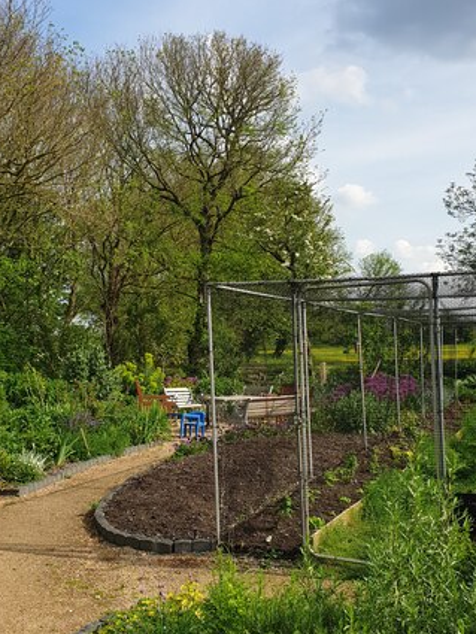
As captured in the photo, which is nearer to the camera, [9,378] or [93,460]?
[93,460]

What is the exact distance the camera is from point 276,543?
262 inches

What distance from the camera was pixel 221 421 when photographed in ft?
44.5

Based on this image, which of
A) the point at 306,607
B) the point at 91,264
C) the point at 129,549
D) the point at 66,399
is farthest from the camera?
the point at 91,264

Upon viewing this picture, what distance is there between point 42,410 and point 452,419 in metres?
8.18

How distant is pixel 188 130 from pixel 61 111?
26.0 ft

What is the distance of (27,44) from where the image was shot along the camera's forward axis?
1441cm

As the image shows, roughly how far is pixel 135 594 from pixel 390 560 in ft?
9.92

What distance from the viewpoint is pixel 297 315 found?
253 inches

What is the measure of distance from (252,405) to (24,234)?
8068 mm

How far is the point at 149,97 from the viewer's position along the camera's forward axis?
22894 millimetres

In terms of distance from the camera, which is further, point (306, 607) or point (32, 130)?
point (32, 130)

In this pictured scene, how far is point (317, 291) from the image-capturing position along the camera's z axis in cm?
769

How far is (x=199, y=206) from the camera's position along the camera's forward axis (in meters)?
23.1

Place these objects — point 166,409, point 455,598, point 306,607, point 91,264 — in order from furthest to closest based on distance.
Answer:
point 91,264 > point 166,409 > point 306,607 > point 455,598

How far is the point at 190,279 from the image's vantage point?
22.5m

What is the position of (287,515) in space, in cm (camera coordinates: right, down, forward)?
(49, 196, 723)

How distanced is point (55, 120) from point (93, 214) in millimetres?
3400

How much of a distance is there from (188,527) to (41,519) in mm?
1944

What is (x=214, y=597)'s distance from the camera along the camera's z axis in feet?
12.2

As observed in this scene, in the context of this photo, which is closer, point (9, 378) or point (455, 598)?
point (455, 598)

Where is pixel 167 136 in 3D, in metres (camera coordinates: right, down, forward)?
(-2.16, -5.51, 22.86)

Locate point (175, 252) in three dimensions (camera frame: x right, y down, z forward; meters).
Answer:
(-1.89, -1.93, 22.33)
